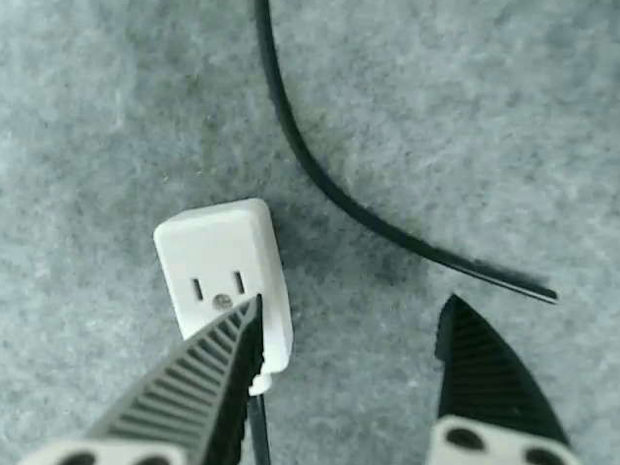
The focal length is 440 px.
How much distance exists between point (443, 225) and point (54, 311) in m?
0.14

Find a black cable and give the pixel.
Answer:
(320,174)

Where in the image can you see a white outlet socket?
(221,271)

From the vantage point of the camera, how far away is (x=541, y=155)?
123 millimetres

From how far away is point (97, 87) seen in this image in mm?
136

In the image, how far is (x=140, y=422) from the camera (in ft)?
0.26

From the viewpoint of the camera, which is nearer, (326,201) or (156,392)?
(156,392)

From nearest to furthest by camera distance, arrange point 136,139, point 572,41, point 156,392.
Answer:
point 156,392 → point 572,41 → point 136,139

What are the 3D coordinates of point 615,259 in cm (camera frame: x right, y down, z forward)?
(8.7, 0.8, 12.6)

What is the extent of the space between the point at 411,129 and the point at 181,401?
0.09m

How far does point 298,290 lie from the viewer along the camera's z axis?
143 millimetres

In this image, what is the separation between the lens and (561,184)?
0.12 metres

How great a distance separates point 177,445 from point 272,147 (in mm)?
85

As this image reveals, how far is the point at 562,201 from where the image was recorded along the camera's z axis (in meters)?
0.12

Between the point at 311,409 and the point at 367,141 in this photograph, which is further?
the point at 311,409

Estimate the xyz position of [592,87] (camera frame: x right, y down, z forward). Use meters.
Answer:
(0.074, -0.038, 0.117)

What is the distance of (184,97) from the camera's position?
0.436ft

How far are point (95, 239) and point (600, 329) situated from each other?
6.32 inches

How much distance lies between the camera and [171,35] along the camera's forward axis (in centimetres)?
12.9
